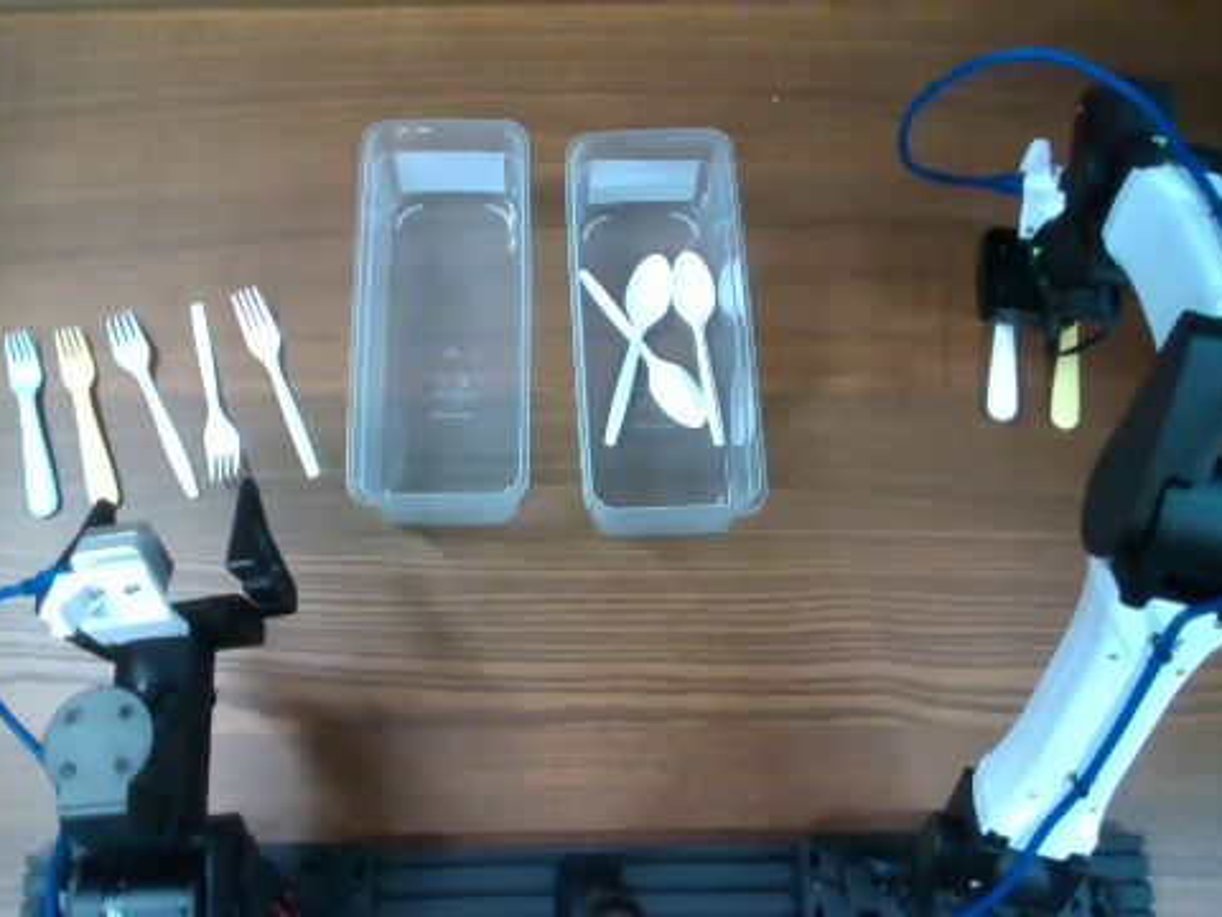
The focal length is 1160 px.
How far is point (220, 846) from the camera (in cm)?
65.1
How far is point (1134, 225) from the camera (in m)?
0.669
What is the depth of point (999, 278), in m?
0.871
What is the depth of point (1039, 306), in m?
0.864
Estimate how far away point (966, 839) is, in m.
0.697
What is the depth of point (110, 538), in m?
0.759
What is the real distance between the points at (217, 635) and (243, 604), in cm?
2.6
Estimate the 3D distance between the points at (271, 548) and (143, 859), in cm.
19.8
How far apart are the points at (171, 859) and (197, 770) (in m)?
0.050
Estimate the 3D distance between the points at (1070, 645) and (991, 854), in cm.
14.0
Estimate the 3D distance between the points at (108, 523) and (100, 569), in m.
0.030
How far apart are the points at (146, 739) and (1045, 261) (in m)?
0.668
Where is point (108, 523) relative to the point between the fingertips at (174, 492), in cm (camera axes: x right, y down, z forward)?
-4.5, 2.0, 0.4
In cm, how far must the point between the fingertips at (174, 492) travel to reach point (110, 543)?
5.5
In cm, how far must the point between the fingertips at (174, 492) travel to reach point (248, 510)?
6.4
